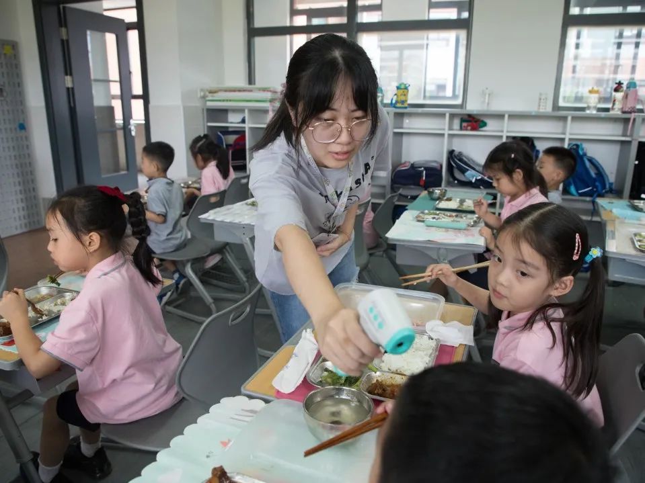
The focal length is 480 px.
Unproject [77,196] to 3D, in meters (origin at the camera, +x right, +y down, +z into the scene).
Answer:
(-0.77, -0.14, 1.51)

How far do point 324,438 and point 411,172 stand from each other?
13.2ft

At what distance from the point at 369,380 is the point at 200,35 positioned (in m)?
4.85

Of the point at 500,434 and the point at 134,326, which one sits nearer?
the point at 500,434

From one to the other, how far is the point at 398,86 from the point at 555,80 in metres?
1.46

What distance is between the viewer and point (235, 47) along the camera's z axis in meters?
5.45

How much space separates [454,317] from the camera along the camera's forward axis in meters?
1.47

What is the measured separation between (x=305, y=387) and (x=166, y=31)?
4.55 metres

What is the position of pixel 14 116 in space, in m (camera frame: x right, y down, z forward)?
(-3.10, -1.26, 4.82)

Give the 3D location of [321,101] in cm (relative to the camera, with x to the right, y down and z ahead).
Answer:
(0, -30, 102)

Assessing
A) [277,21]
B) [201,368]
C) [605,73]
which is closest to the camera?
[201,368]

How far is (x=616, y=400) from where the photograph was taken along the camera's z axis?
1.17 m

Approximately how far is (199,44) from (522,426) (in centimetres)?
531

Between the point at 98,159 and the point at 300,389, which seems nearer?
the point at 300,389

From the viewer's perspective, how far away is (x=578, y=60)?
4.49 m

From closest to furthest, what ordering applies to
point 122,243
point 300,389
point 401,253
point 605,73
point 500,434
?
point 500,434, point 300,389, point 122,243, point 401,253, point 605,73

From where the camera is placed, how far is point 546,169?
3.35 meters

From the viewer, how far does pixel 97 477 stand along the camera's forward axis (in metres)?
1.69

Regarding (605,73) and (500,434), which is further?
(605,73)

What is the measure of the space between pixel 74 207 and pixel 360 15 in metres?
4.34

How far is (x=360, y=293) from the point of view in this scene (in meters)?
1.53

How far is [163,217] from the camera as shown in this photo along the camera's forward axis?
3135mm

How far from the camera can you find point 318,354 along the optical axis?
1188 millimetres
